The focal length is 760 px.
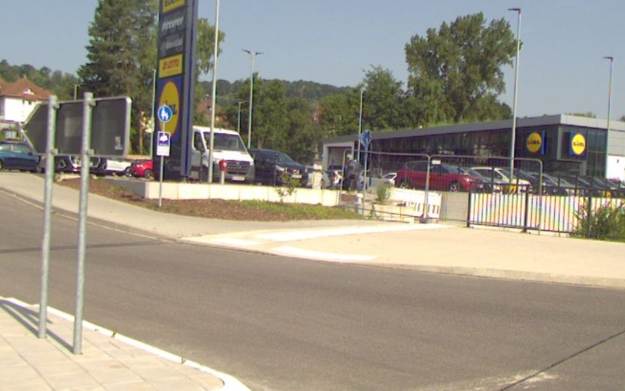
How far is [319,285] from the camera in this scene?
10487mm

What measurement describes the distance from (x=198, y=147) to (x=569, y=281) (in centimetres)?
1942

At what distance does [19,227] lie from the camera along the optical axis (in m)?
15.1

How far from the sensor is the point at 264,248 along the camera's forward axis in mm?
14075

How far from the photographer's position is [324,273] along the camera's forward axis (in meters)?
11.4

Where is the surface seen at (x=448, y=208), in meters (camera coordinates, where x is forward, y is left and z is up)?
(30.47, -5.34, -0.51)

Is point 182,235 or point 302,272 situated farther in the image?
point 182,235

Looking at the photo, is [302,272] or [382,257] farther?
[382,257]

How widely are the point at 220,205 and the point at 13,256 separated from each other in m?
10.2

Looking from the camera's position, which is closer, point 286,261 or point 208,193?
point 286,261

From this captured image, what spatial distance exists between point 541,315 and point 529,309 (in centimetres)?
47

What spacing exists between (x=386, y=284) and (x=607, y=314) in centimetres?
291

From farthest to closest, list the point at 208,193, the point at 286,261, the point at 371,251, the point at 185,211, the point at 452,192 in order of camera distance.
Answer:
the point at 452,192 > the point at 208,193 > the point at 185,211 > the point at 371,251 > the point at 286,261

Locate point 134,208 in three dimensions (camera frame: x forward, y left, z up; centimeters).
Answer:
(1967, 464, -32)

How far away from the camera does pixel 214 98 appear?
27.6m

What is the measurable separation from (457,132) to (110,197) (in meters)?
59.2

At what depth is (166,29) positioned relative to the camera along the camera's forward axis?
24.8 metres

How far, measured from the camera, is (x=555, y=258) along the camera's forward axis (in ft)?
46.8

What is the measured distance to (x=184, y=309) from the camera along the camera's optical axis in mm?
8228

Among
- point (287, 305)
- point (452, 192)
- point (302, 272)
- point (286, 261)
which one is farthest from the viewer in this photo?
point (452, 192)

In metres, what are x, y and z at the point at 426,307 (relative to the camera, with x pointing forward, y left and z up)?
(9.28, -1.36, -1.29)

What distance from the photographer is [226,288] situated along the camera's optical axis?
32.0ft

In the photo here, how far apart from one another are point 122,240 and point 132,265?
10.9 ft
